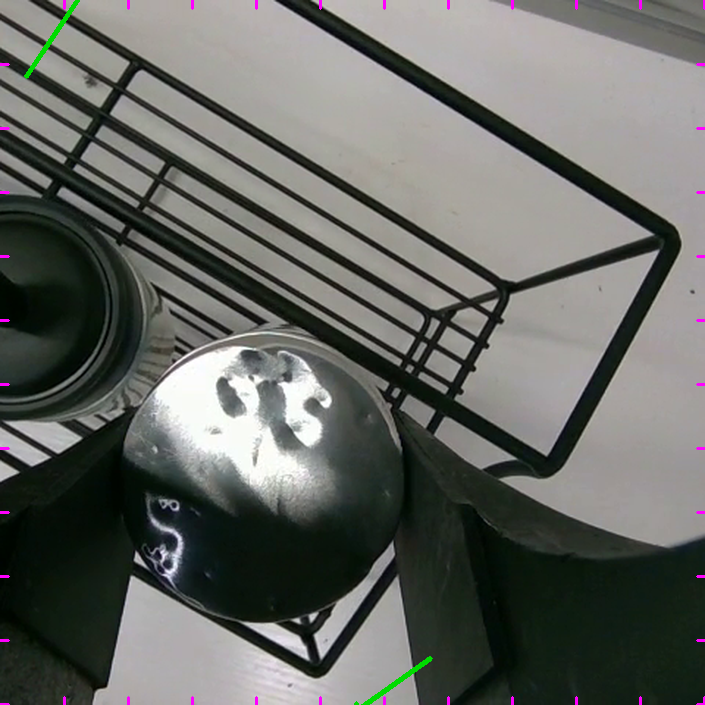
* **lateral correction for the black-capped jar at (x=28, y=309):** left
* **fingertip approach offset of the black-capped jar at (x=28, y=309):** 2.3 cm
